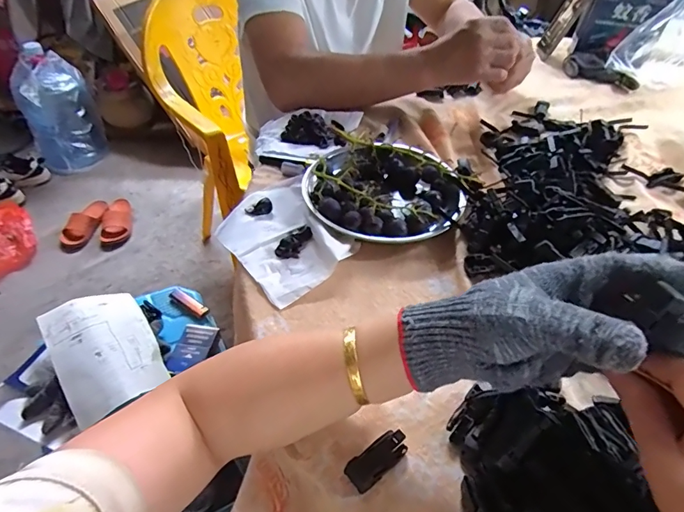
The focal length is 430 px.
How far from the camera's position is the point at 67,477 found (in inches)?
9.11

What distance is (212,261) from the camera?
158.8 cm

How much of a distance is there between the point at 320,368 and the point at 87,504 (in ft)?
0.481

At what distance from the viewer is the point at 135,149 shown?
2155 mm

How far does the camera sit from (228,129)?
154.7 centimetres

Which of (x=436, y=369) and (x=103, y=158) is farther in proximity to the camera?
(x=103, y=158)

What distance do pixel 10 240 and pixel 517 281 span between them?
6.291 feet

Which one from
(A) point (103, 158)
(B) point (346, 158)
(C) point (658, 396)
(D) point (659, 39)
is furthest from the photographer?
(A) point (103, 158)

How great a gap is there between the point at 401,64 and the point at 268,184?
0.310 m

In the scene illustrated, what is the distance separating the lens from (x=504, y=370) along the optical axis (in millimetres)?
263

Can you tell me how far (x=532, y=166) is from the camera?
527 millimetres

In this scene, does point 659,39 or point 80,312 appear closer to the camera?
point 80,312

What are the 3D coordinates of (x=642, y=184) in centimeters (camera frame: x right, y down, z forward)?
(39.8, -9.5, 57.4)

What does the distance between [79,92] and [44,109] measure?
0.171m

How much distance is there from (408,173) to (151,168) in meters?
1.883

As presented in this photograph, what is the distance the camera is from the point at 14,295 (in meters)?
1.494

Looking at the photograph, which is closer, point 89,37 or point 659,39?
point 659,39

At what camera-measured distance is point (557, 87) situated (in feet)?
2.735

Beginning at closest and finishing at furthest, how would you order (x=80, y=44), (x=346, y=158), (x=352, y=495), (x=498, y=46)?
(x=352, y=495) < (x=346, y=158) < (x=498, y=46) < (x=80, y=44)

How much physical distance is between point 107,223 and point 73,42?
46.99 inches

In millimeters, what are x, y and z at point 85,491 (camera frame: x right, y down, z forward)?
(-136, 125, 229)

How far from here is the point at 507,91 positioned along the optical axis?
30.09 inches

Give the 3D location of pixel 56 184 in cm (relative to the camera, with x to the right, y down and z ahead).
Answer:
(-133.4, -33.3, 202.2)
